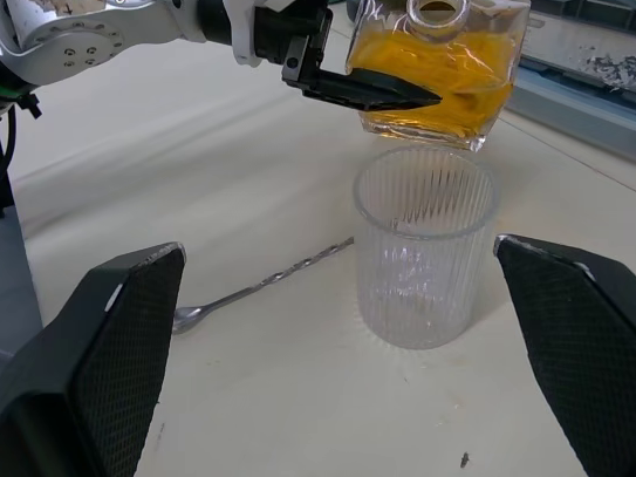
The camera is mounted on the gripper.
Please report the distance between the lens and the spot at pixel (436, 408).
a: 14.6 cm
b: 24.1 cm
b: 24.1 cm
How far away does the spot at pixel (49, 286) sit from the point where this was shot?
a: 49.0 cm
b: 31.0 cm
b: 31.0 cm
Depth to the spot at pixel (66, 247), please.
a: 9.0 cm
b: 33.5 cm
c: 17.4 cm
d: 64.7 cm
b: 33.5 cm
What's the distance from my viewpoint to the spot at pixel (471, 343)?
a: 26.5 cm
b: 13.6 cm
a: 26.5 cm
